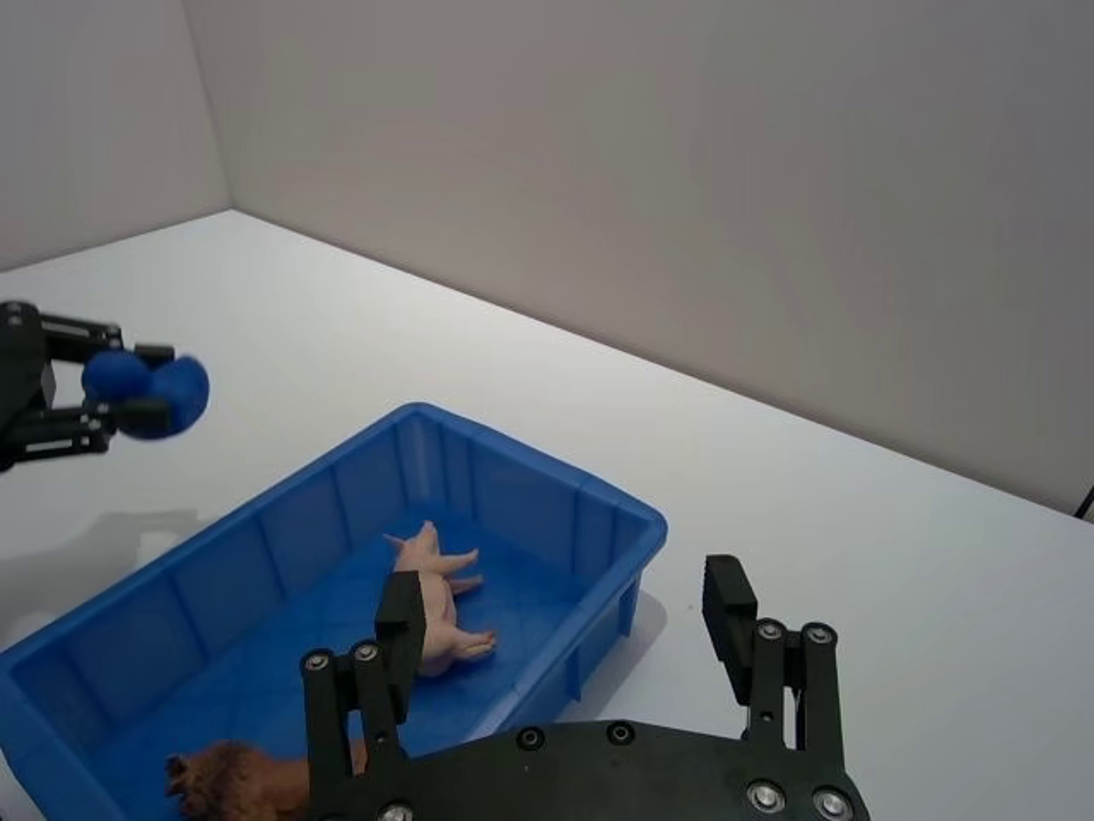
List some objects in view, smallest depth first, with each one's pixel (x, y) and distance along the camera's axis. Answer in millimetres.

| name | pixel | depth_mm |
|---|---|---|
| brown lion toy | [228, 780] | 253 |
| pink pig toy | [445, 643] | 319 |
| blue plastic bin | [205, 643] | 329 |

